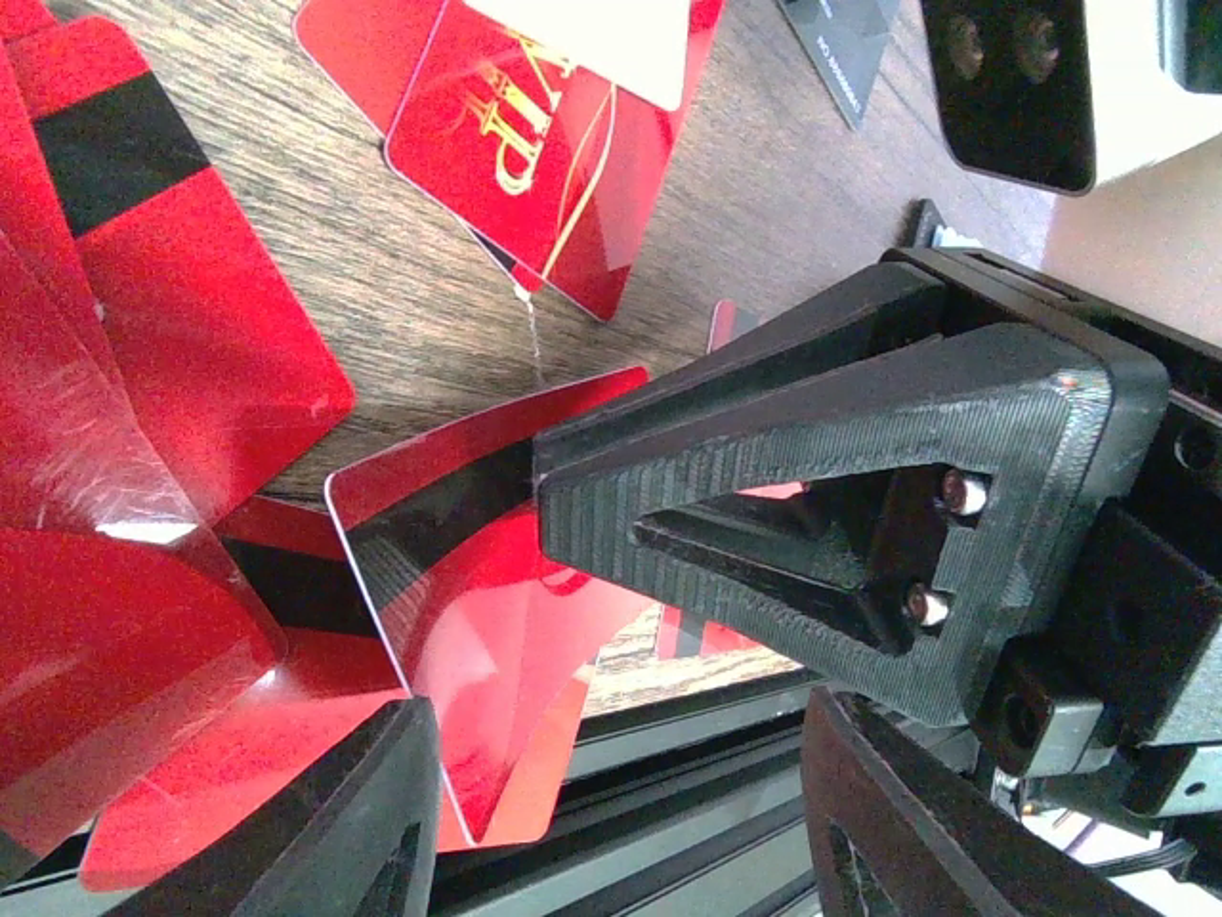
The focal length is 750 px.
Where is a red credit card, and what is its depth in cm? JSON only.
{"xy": [235, 383], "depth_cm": 9.7}
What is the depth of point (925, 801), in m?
0.063
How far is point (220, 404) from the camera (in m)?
0.096
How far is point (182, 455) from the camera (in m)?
0.094
